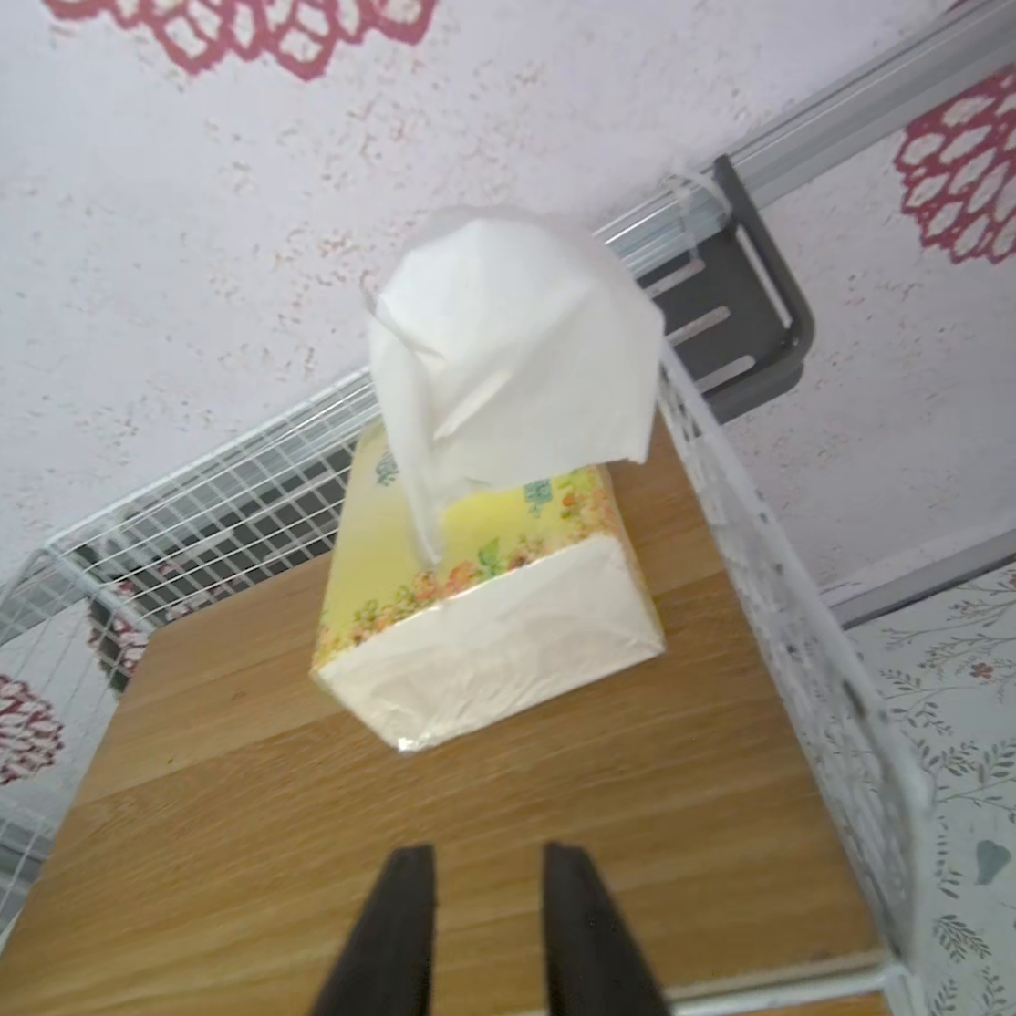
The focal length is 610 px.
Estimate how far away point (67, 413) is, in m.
0.42
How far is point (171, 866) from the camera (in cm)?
22.7
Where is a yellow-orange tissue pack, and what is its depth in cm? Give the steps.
Position in the image: (448, 644)
Edge pixels: (329, 575), (662, 639)
Size in pixels = √((662 − 329)² + (639 − 575)²) = 339 px
Physical size ≈ 10.1 cm
Depth = focal length × physical size ÷ size in pixels = 610 × 10.1 ÷ 339 = 18.2 cm
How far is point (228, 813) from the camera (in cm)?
22.9
